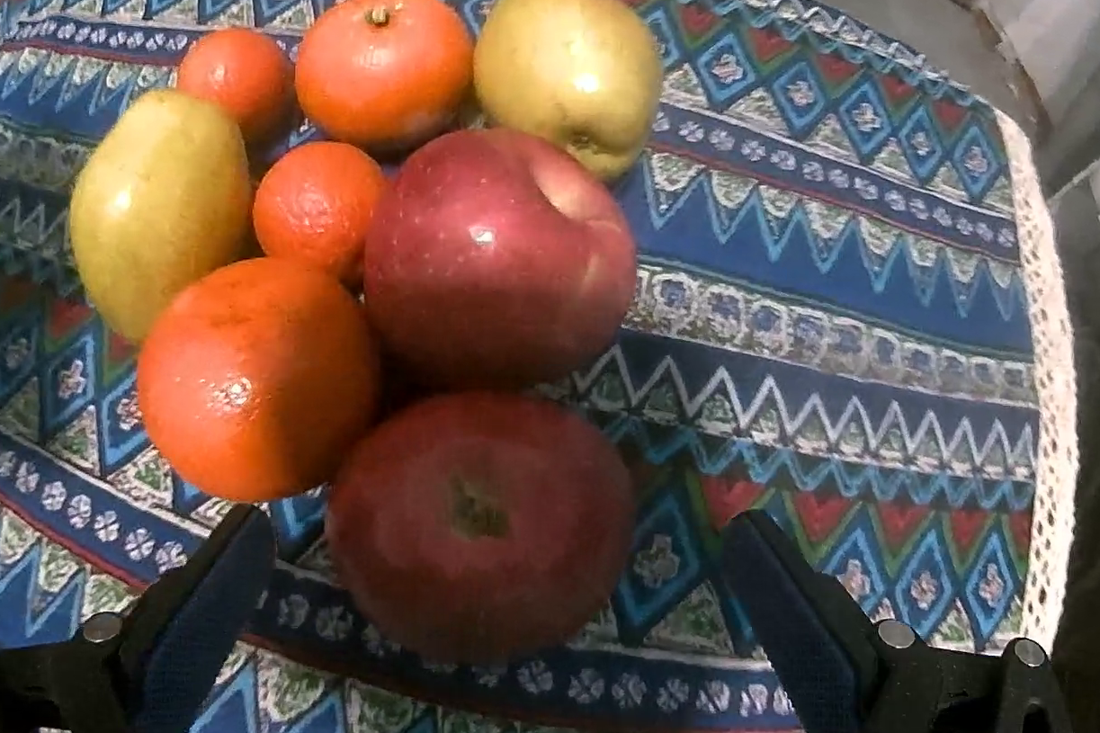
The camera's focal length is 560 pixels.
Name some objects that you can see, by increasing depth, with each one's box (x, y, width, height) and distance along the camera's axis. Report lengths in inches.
1. red apple: [326, 392, 309, 271], 4.1 in
2. orange fruit: [137, 257, 243, 244], 4.4 in
3. red apple: [364, 129, 272, 260], 4.7 in
4. yellow pear: [69, 90, 183, 253], 5.1 in
5. orange fruit: [253, 141, 132, 145], 5.8 in
6. orange fruit: [175, 28, 119, 116], 6.3 in

